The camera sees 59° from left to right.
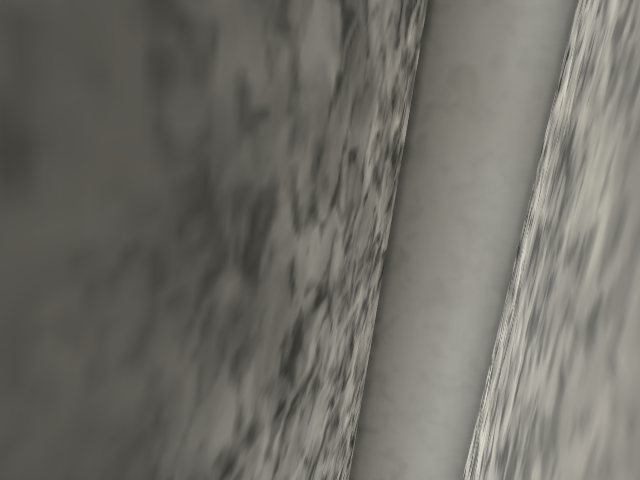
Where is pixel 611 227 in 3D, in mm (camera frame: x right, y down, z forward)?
(83, -4, 162)

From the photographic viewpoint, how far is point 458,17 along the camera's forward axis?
492mm

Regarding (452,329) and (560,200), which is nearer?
(560,200)

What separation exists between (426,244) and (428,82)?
0.497ft

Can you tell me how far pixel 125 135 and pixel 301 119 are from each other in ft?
0.41

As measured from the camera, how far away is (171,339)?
18.0 centimetres

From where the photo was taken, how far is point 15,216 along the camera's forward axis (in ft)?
0.36

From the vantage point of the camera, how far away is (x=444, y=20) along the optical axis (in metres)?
0.50

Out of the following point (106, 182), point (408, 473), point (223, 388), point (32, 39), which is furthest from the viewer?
point (408, 473)

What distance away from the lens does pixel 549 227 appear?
1.026 feet

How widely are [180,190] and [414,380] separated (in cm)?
47.8

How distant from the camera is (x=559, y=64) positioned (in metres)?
0.48

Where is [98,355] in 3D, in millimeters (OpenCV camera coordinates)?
(-56, 29, 145)

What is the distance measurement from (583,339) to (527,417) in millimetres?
89

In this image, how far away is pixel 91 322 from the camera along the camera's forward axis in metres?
0.14

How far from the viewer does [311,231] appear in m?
0.30

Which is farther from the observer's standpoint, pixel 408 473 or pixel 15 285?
pixel 408 473

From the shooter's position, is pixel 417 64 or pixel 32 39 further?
pixel 417 64

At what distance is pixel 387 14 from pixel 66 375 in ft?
1.01

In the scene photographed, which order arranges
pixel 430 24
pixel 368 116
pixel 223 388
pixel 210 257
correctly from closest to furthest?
1. pixel 210 257
2. pixel 223 388
3. pixel 368 116
4. pixel 430 24

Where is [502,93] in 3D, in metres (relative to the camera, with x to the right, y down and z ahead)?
(0.159, -0.128, 0.496)

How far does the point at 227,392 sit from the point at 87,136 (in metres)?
0.14

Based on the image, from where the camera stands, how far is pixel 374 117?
39.1cm
